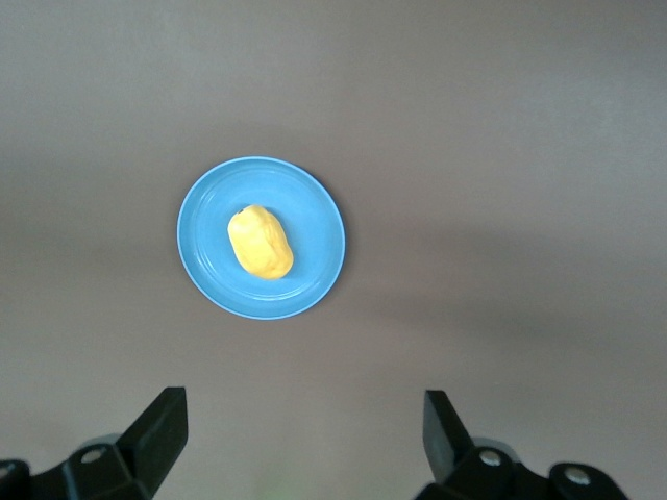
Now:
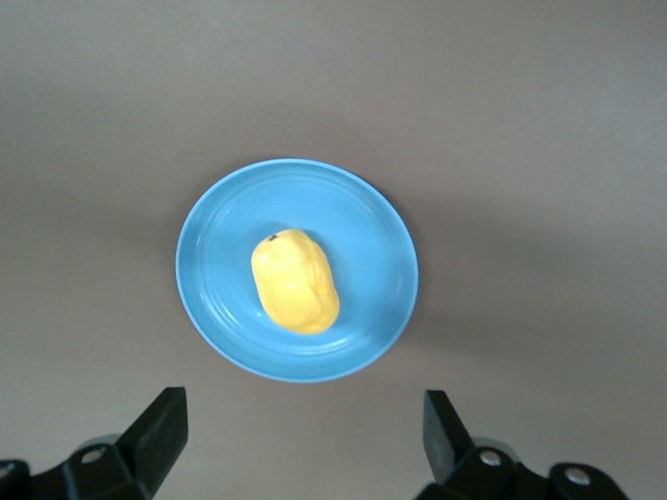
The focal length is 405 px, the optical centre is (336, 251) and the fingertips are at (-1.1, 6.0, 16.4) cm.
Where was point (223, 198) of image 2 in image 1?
[207, 188]
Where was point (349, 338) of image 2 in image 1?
[303, 285]
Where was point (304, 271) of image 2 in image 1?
[262, 231]
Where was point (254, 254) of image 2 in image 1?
[229, 224]
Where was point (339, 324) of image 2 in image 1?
[295, 275]
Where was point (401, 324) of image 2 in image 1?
[337, 270]
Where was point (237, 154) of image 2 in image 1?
[212, 160]
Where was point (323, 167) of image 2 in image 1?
[271, 161]
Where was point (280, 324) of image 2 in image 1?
[250, 271]
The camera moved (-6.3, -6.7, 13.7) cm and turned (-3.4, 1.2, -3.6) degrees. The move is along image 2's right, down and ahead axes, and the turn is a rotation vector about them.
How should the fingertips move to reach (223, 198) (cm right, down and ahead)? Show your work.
Match in image 1: (207, 188)
Lens distortion: small
With the camera's turn undone = (207, 188) rotated by (3.4, -1.2, 3.6) degrees = (201, 154)
Parallax in y = 154 − 198 = -44 px
Pixels from centre = 154 − 251 = -97 px
Depth = (focal length × move down − pixels from centre × move ahead) ÷ parallax = (405 × (-6.7) − (-97) × 13.7) ÷ (-44) = (-2713.5 − (-1328.9)) ÷ (-44) = -1384.6 ÷ (-44) = 31.5 cm
Right of the camera = (x − centre x) × depth ÷ focal length = (223 − 336) × 31.5 ÷ 405 = -8.8 cm
Down from the camera = (y − centre y) × depth ÷ focal length = (198 − 251) × 31.5 ÷ 405 = -4.1 cm
Offset = (right, down, depth) − fingertips = (-8.8, -4.1, 31.5) − (-1.1, 6.0, 16.4) = (-7.7, -10.1, 15.1) cm
Between the fingers? no
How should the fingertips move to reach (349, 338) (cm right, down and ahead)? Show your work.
Match in image 1: (303, 285)
Lens distortion: small
With the camera's turn undone = (303, 285) rotated by (3.4, -1.2, 3.6) degrees = (293, 259)
Parallax in y = 259 − 338 = -79 px
Pixels from centre = 259 − 251 = 8 px
Depth = (focal length × move down − pixels from centre × move ahead) ÷ parallax = (405 × (-6.7) − 8 × 13.7) ÷ (-79) = (-2713.5 − 109.6) ÷ (-79) = -2823.1 ÷ (-79) = 35.7 cm
Right of the camera = (x − centre x) × depth ÷ focal length = (349 − 336) × 35.7 ÷ 405 = 1.1 cm
Down from the camera = (y − centre y) × depth ÷ focal length = (338 − 251) × 35.7 ÷ 405 = 7.7 cm
Offset = (right, down, depth) − fingertips = (1.1, 7.7, 35.7) − (-1.1, 6.0, 16.4) = (2.2, 1.7, 19.3) cm
Between the fingers? no
